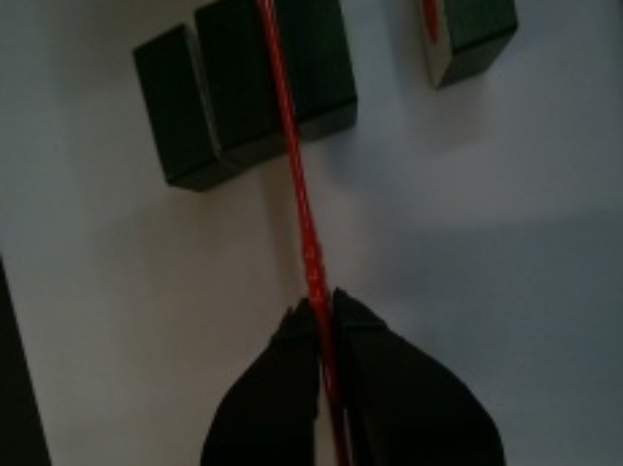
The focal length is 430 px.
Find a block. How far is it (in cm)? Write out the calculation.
Pixel: (307, 1)
Endpoints: (286, 54), (345, 43)
Apparent size = √((345 - 286)² + (54 - 43)²) = 60 px
Real size ≈ 1.8 cm
Distance = focal length · real size / apparent size = 430 · 1.8 / 60 = 12.9 cm
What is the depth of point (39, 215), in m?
0.184
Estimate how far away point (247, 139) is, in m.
0.134
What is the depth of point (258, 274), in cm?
17.6
